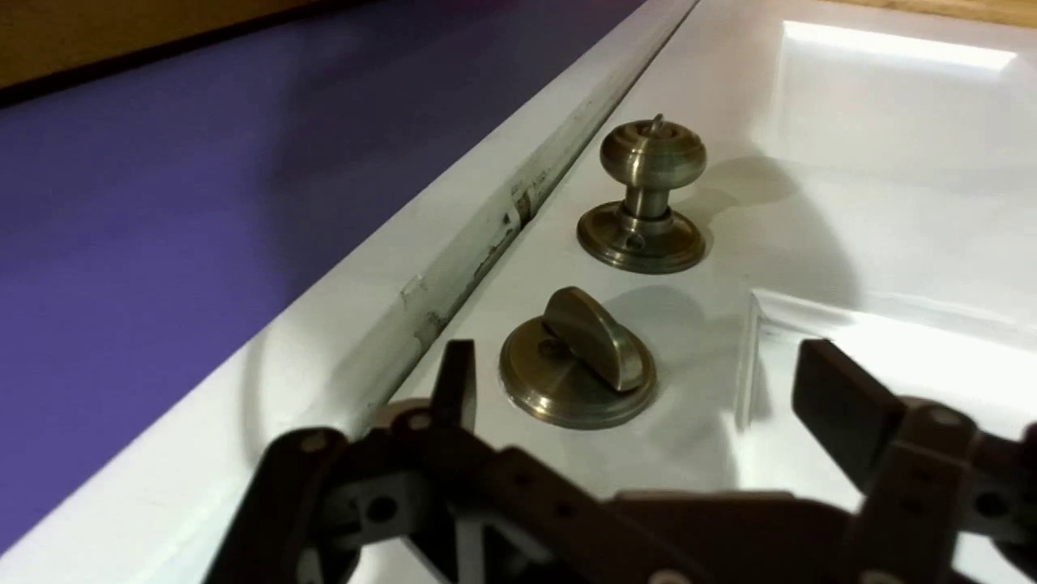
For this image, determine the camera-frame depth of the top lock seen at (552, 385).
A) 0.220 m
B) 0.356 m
A
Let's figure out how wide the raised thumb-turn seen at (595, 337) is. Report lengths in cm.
2.0 cm.
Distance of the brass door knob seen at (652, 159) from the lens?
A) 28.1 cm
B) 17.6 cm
A
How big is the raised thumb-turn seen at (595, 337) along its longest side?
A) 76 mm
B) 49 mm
B
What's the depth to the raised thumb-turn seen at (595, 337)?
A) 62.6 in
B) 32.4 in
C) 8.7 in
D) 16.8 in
C
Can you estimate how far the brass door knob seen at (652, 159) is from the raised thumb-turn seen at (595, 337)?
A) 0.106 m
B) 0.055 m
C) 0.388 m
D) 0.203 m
A
